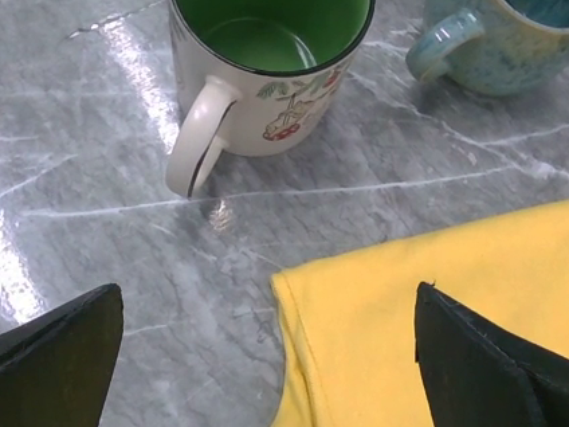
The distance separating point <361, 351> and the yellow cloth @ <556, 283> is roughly 5 inches.
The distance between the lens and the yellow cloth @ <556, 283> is 13 inches.
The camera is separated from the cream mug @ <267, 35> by 14 inches.
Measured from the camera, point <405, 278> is 12 inches away.
